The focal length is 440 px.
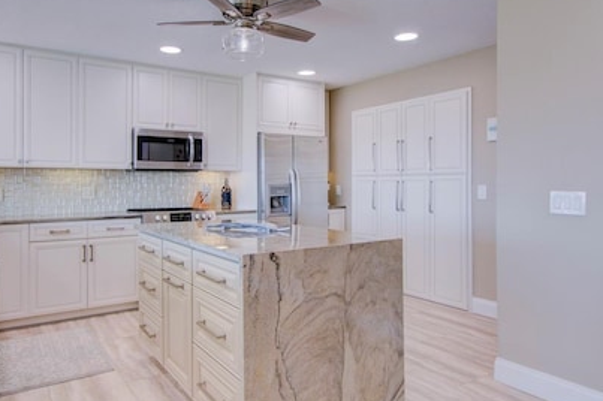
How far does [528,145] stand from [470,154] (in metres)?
1.59

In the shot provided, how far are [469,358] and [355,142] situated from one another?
275cm

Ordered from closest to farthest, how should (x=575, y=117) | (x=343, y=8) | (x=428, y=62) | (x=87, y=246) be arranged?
(x=575, y=117), (x=343, y=8), (x=87, y=246), (x=428, y=62)

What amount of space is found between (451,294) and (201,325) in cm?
295

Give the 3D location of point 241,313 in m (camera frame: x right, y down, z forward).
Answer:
(-0.24, 0.44, 1.75)

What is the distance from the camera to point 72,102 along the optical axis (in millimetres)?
3797

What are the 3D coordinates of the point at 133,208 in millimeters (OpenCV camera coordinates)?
(-1731, 81, 4398)

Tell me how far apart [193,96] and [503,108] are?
2986 mm

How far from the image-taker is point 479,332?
12.1ft

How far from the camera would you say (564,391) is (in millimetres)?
2519

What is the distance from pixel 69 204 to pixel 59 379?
196cm

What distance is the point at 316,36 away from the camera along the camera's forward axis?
11.5 feet

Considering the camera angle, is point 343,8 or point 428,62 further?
point 428,62

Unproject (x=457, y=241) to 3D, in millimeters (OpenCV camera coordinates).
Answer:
(1415, 369, 4316)

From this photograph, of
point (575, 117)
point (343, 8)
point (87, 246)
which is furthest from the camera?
point (87, 246)

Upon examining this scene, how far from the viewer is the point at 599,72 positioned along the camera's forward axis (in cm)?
233

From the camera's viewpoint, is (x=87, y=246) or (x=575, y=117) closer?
(x=575, y=117)

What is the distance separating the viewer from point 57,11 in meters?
2.80

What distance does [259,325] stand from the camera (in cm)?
178

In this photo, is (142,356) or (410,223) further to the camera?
(410,223)

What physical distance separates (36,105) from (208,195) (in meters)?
1.96

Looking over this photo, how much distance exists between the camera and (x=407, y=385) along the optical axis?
2.71 meters

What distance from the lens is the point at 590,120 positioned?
7.78 feet
